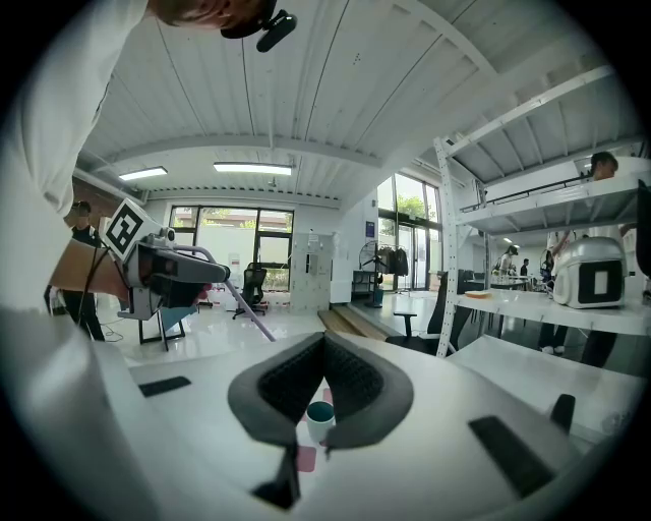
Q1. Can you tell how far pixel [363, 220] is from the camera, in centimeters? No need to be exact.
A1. Looks like 399 cm.

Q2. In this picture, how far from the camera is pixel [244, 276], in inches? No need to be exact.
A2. Approximately 101 in.

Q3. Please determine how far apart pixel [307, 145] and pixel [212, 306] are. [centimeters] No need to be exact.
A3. It's about 365 cm.

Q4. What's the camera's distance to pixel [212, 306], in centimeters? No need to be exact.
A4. About 289 cm.

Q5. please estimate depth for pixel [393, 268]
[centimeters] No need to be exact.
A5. Depth: 394 cm.

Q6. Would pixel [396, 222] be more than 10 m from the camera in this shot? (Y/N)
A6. N.

